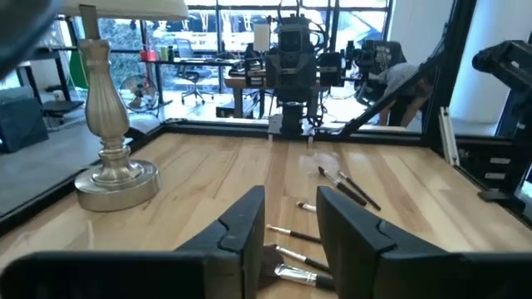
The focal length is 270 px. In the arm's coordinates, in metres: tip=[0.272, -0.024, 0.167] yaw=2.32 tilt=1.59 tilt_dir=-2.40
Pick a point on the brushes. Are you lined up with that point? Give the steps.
Brushes: at (298, 275)
Spot straight below the gripper: below the image
Offset right in the image: about 0.022 m
Offset up in the image: about 0.138 m
Image right, in the arm's axes = (cos(yaw), sin(yaw)) = (cos(2.32), sin(2.32)) = (-0.681, 0.732)
Image up, in the arm's axes = (-sin(yaw), cos(yaw)) = (-0.732, -0.681)
Move = offset right * image right + offset up * image up = 0.022 * (-0.681, 0.732) + 0.138 * (-0.732, -0.681) = (-0.116, -0.078) m
New position = tip + move = (0.272, -0.024) + (-0.116, -0.078) = (0.156, -0.102) m
Length of the move = sqrt((-0.116)^2 + (-0.078)^2) = 0.140 m
Lined up (within 0.02 m)? 0.140 >= 0.02, so no
